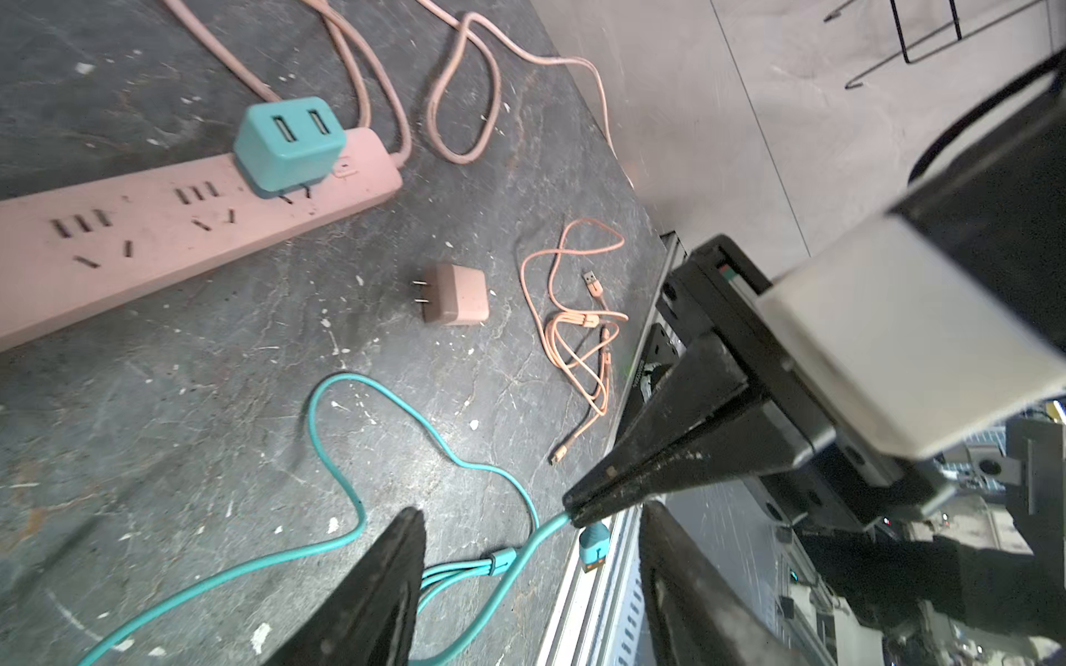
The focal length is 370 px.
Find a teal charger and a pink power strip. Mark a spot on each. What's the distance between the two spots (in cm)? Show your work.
Teal charger: at (290, 135), depth: about 17.9 cm
Pink power strip: at (101, 241), depth: about 15.8 cm
Offset across the image: about 8.5 cm
Depth offset = 17.9 - 15.8 = 2.1 cm
Distance = sqrt(offset across the image^2 + depth offset^2) = sqrt(8.5^2 + 2.1^2) = 8.8 cm
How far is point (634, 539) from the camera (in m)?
0.408
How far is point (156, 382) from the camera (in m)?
0.180
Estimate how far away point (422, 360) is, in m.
0.280
